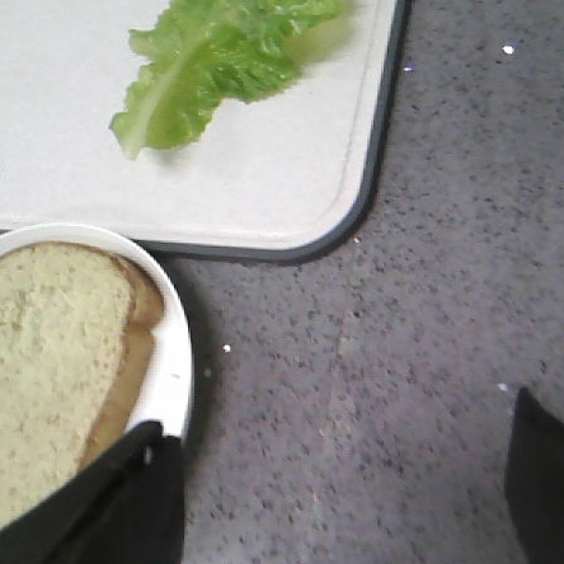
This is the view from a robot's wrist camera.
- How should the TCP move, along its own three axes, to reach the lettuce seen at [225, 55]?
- Left: 63 mm, up: 70 mm and forward: 280 mm
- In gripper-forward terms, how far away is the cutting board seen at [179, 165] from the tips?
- 255 mm
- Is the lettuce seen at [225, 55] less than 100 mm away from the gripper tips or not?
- No
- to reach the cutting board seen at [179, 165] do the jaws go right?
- No
